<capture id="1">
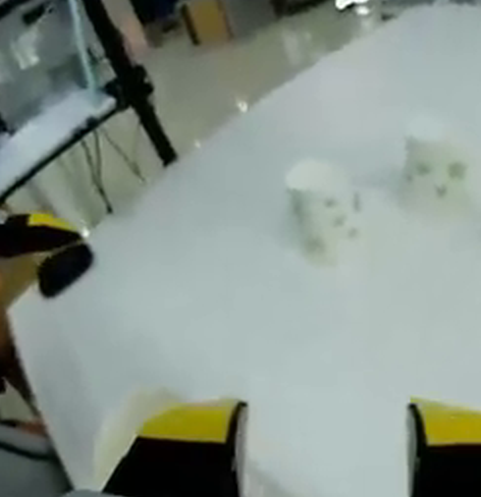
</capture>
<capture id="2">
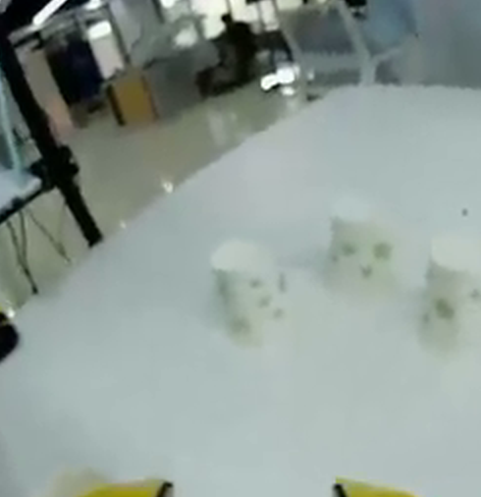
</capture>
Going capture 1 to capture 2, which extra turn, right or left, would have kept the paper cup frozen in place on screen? left
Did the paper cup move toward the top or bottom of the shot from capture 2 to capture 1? top
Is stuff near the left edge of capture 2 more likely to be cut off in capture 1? no
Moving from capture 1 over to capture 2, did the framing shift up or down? up
